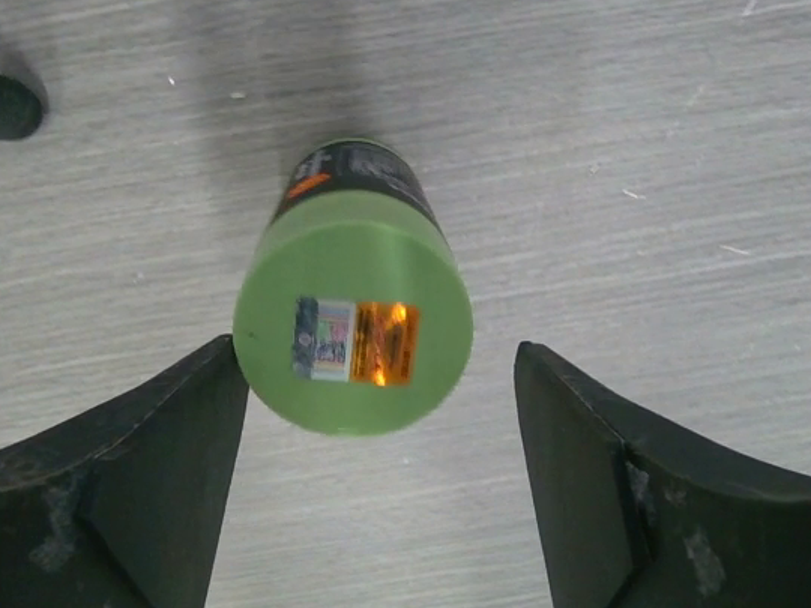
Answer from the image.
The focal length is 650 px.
**Which direction and how far sideways to align the fingertips with the green bottle?**
0.5 cm left or so.

